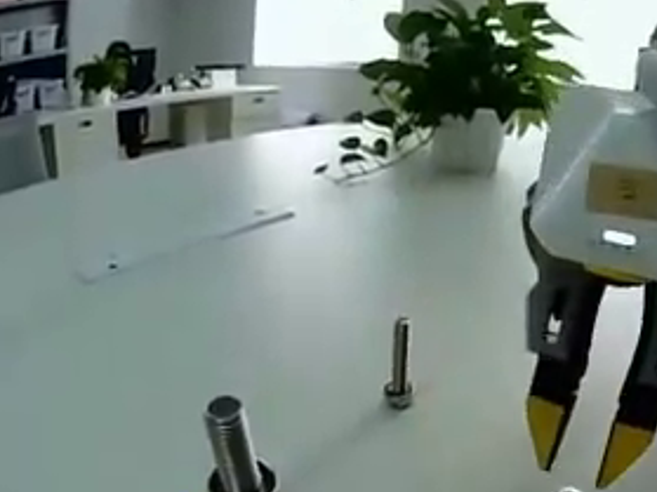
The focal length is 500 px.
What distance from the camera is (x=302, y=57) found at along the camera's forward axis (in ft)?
12.406

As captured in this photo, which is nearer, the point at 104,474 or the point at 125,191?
the point at 104,474

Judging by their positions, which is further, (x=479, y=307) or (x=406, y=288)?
(x=406, y=288)

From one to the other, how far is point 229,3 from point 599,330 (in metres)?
4.804

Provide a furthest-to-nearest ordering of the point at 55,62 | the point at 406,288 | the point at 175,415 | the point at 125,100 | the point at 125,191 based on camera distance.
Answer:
the point at 55,62 > the point at 125,100 > the point at 125,191 > the point at 406,288 > the point at 175,415

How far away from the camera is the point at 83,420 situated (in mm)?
287

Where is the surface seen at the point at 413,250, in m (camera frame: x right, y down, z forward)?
(0.094, 0.005, 0.548)

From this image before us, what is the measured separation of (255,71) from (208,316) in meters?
4.078

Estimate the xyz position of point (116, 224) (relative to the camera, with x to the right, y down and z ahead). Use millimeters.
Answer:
(-299, -34, 654)

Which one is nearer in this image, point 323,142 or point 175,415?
point 175,415

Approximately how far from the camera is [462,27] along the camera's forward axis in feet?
2.757

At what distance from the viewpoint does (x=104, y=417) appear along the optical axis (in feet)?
0.951

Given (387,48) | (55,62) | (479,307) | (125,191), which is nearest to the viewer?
(479,307)

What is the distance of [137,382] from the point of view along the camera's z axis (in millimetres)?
327

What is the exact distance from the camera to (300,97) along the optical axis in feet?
12.548

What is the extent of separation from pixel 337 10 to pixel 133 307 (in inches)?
136.93

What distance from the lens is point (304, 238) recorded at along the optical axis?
58.9 centimetres

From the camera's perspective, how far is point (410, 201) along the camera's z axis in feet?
2.417

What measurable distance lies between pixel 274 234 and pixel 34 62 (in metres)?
5.011

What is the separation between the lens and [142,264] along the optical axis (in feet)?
1.702

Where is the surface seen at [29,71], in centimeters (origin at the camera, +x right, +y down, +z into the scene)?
(-308.2, -177.4, 414.9)

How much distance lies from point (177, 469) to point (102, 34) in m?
5.538

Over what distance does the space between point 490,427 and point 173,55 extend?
19.006ft
